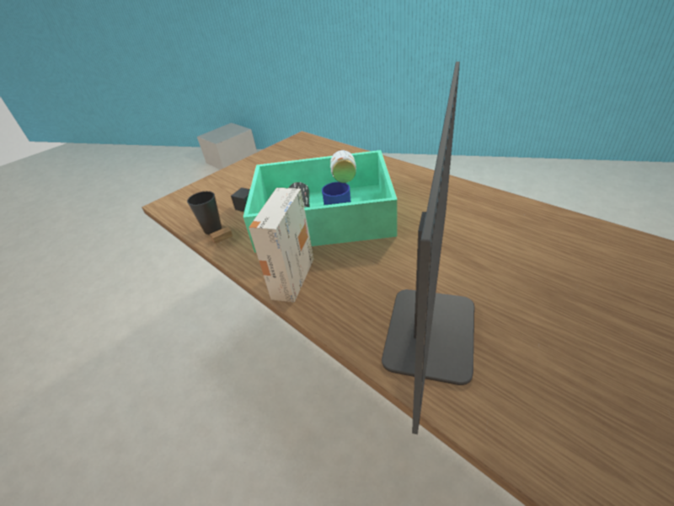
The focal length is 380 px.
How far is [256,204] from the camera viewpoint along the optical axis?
110.2cm

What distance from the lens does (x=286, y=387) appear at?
1653 millimetres

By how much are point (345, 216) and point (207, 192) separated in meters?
0.436

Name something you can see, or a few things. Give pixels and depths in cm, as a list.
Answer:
- monitor (448,308): 81.7 cm
- cup (205,211): 108.8 cm
- block (221,234): 110.7 cm
- jar (343,166): 108.6 cm

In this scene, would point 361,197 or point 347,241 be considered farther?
point 361,197

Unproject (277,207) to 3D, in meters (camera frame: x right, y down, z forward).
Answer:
(-0.129, -0.100, 0.821)

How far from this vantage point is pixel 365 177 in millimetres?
1248

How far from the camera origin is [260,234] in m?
0.777

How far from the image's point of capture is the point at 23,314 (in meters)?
2.199

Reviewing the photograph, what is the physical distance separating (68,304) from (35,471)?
39.80 inches

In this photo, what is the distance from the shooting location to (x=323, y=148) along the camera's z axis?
1.543 m

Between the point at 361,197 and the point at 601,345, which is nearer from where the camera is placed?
the point at 601,345

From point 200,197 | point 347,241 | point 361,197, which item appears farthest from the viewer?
point 361,197

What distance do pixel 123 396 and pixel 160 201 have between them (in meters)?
0.964

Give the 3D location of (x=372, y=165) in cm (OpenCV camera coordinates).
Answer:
(11.6, -28.2, 122.3)

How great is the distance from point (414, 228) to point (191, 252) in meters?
1.848

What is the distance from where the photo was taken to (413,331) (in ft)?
2.560

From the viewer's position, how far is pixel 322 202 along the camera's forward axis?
3.994ft
